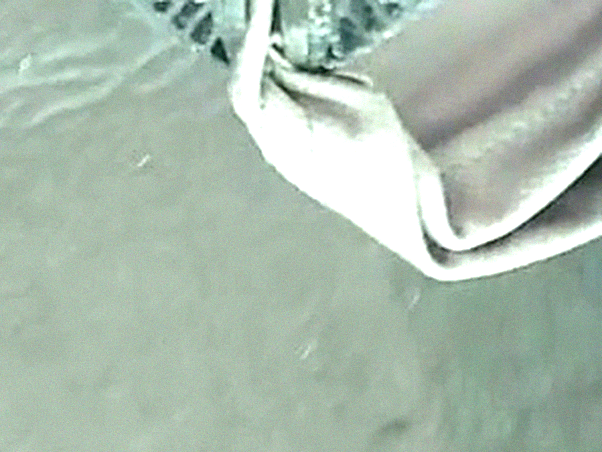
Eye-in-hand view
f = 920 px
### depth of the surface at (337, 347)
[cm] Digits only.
24.5

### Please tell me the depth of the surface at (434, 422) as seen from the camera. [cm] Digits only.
24.8

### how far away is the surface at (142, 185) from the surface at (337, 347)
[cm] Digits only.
6.7

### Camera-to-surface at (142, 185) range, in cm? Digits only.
23.9

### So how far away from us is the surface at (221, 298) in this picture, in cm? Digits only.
24.3

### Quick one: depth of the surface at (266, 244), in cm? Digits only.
24.1

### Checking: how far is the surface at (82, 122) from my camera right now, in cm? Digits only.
23.7

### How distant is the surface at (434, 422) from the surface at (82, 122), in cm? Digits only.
12.2

